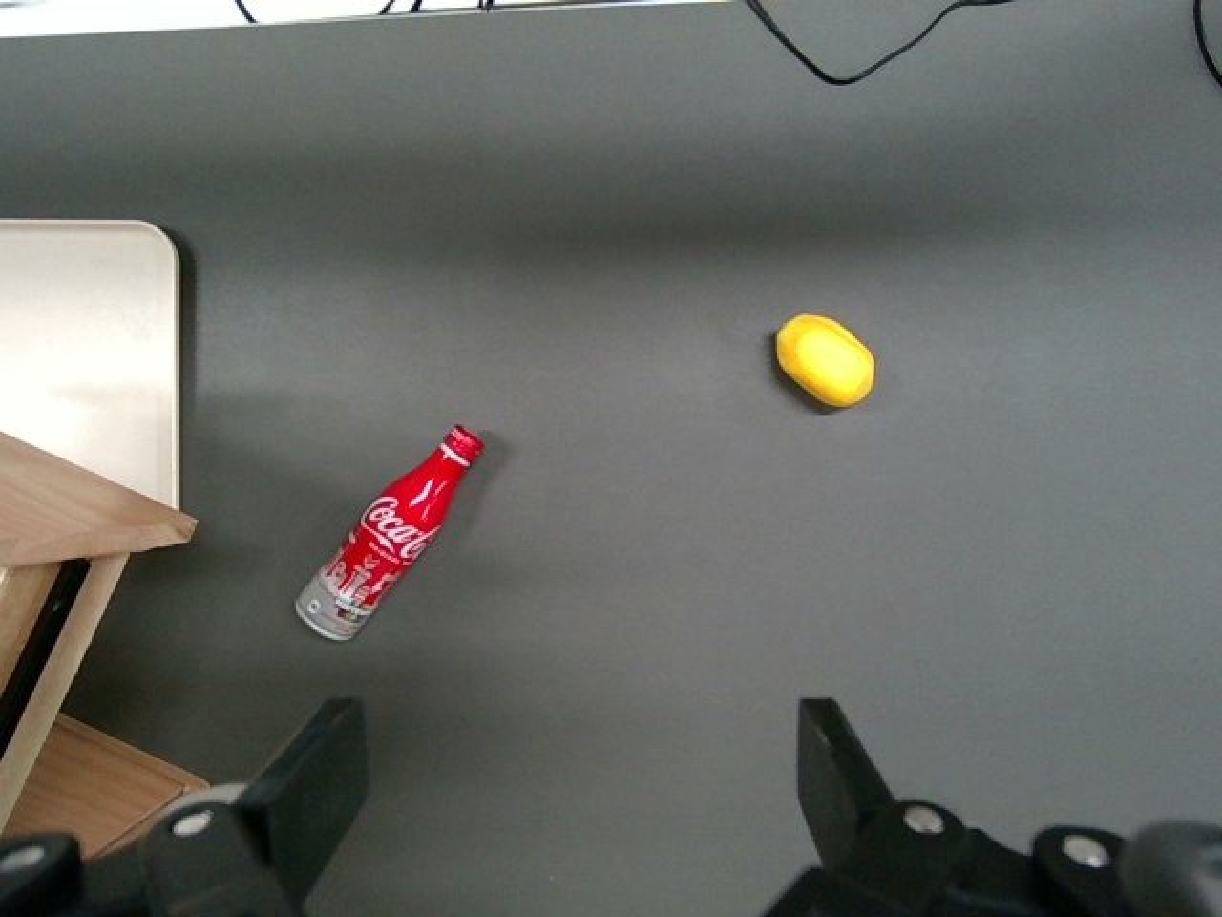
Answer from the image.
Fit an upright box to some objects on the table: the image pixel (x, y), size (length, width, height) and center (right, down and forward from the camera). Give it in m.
yellow lemon: [831, 363], [0.080, 0.054, 0.043], [0.165, -0.076, 0.573] m

